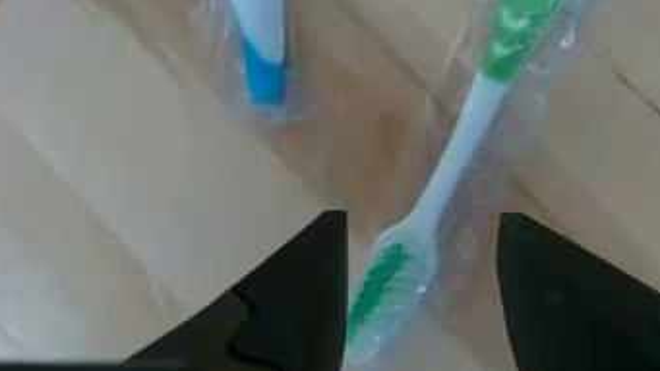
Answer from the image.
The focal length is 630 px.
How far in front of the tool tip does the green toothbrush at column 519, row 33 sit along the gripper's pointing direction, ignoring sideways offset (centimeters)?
2.4 centimeters
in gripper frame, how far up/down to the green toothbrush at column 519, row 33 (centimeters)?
3.0 centimeters up
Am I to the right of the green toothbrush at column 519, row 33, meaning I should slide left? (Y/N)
N
